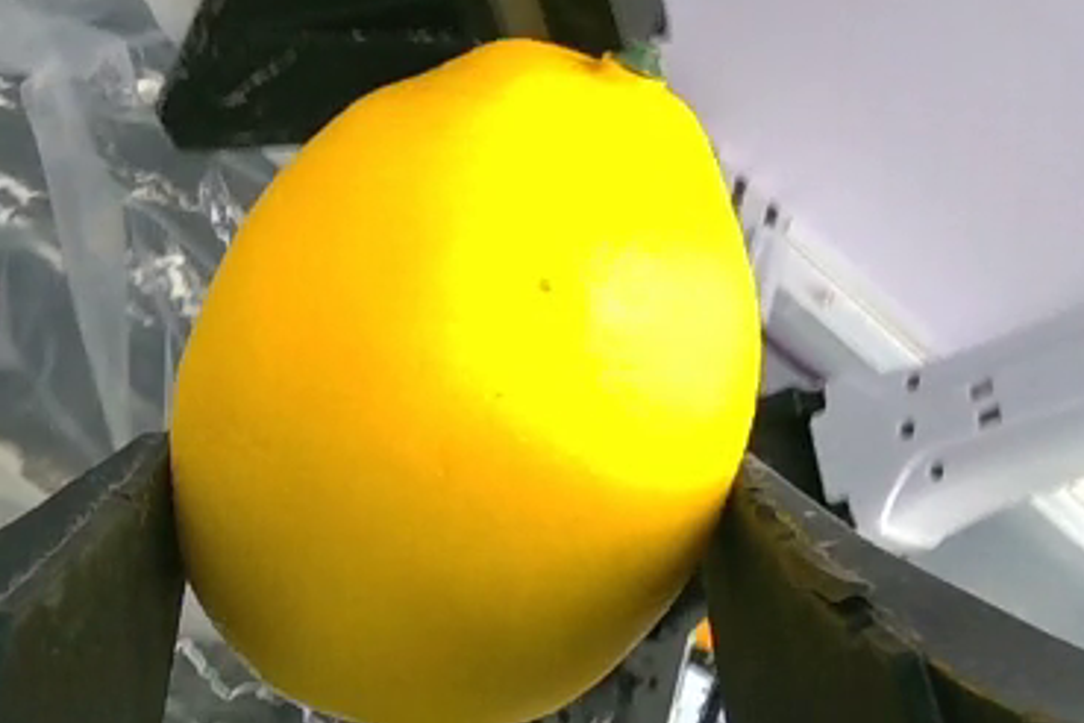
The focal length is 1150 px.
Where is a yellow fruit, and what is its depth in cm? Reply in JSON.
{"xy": [471, 368], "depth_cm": 11.5}
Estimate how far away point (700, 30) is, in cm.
69.5
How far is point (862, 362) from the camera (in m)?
0.755
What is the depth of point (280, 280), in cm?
12.4
